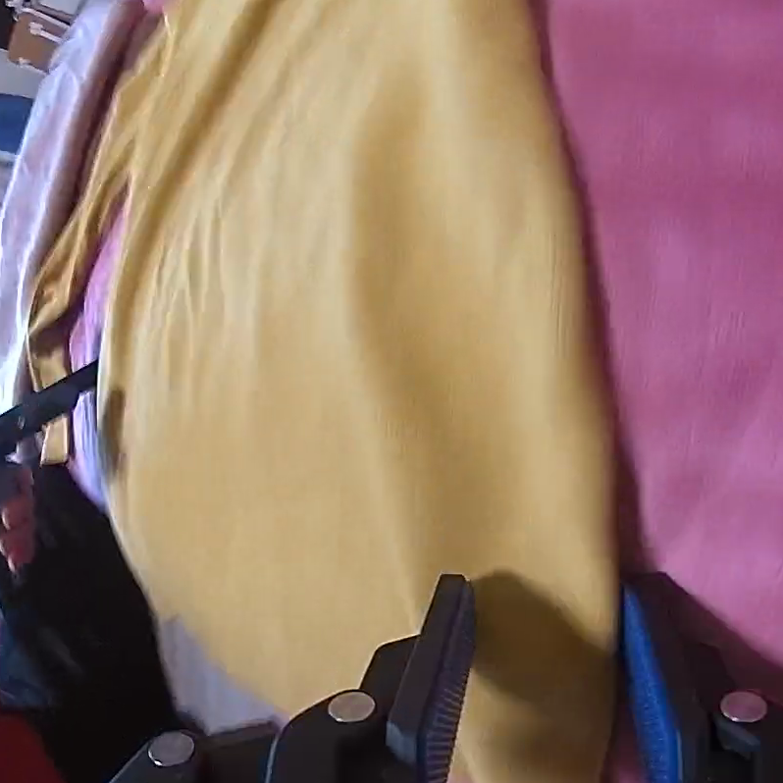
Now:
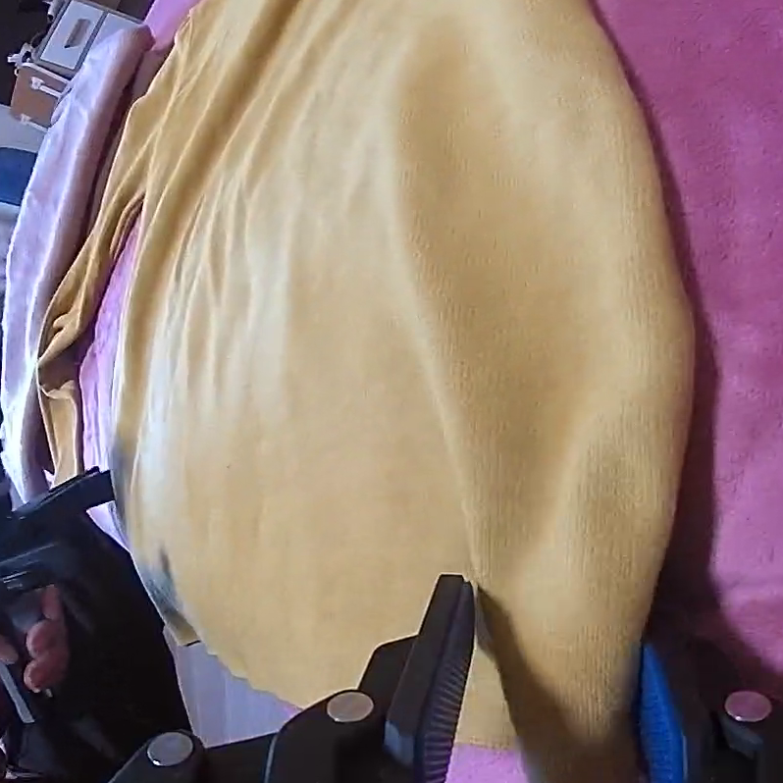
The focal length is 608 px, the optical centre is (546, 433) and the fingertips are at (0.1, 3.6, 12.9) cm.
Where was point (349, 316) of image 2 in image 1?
[309, 368]
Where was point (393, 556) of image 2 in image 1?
[340, 595]
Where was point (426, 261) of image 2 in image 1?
[376, 333]
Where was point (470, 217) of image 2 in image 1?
[415, 291]
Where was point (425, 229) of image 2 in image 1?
[376, 296]
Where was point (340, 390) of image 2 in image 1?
[301, 436]
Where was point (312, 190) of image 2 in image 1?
[281, 222]
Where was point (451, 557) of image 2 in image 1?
[388, 607]
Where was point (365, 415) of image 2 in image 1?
[321, 465]
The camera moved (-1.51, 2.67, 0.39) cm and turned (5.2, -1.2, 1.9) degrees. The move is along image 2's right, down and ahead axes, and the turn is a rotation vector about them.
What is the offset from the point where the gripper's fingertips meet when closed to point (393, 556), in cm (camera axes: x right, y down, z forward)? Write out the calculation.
Match in image 1: (340, 595)
Lens distortion: noticeable, but triangulation still works here
Without the rotation = (340, 595) rotated by (-5.2, 1.2, -1.9) degrees = (355, 661)
Shift in y = 661 - 556 = 105 px
Pixels from centre = 661 - 433 = 228 px
Depth = (focal length × move down - pixels from centre × move ahead) / shift = (608 × 2.67 - 228 × 0.39) / 105 = (1623.36 - 88.92) / 105 = 1534.44 / 105 = 14.6 cm
Right of the camera ≈ -3.8 cm
Down from the camera ≈ 3.1 cm
From the fingertips = (right, down, depth) - fingertips = (-3.8, 3.1, 14.6) - (0.1, 3.6, 12.9) = (-3.9, -0.5, 1.7) cm
Between the fingers? no
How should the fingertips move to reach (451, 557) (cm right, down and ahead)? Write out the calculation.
Match in image 1: (388, 607)
Lens distortion: small
Without the rotation = (388, 607) rotated by (-5.2, 1.2, -1.9) degrees = (404, 673)
Shift in y = 673 - 557 = 116 px
Pixels from centre = 673 - 433 = 240 px
Depth = (focal length × move down - pixels from centre × move ahead) / shift = (608 × 2.67 - 240 × 0.39) / 116 = (1623.36 - 93.6) / 116 = 1529.76 / 116 = 13.2 cm
Right of the camera = (x - centre x) × depth / focal length = (451 - 546) × 13.2 / 608 = -2.1 cm
Down from the camera = (y - centre y) × depth / focal length = (557 - 433) × 13.2 / 608 = 2.7 cm
From the fingertips = (right, down, depth) - fingertips = (-2.1, 2.7, 13.2) - (0.1, 3.6, 12.9) = (-2.2, -0.9, 0.3) cm
Between the fingers? maybe
